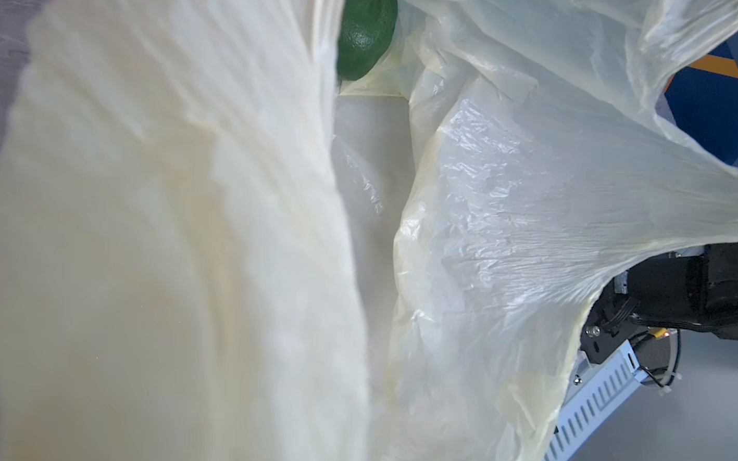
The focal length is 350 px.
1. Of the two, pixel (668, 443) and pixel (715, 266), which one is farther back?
pixel (668, 443)
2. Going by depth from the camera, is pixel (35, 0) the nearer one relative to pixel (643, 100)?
no
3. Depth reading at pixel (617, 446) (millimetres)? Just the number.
410
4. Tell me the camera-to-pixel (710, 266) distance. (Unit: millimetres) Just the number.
365
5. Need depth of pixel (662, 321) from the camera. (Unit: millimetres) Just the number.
404
